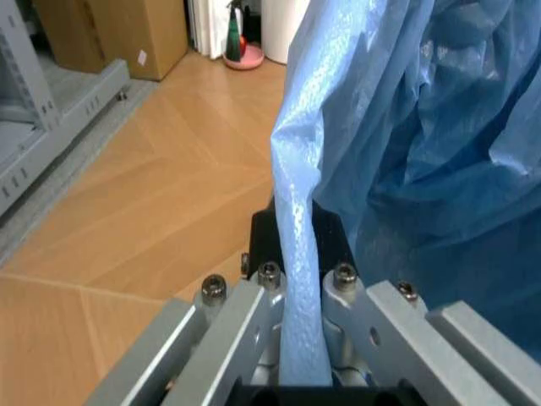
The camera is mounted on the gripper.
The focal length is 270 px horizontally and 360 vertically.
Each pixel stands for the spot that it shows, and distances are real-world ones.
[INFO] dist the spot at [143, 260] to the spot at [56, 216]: 278 mm
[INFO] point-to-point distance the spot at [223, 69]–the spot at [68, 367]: 1090 mm
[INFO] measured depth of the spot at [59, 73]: 1203 mm
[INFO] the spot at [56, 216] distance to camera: 692 mm
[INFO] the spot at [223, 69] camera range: 1300 mm
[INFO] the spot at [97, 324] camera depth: 524 mm
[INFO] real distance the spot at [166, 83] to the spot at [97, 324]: 886 mm
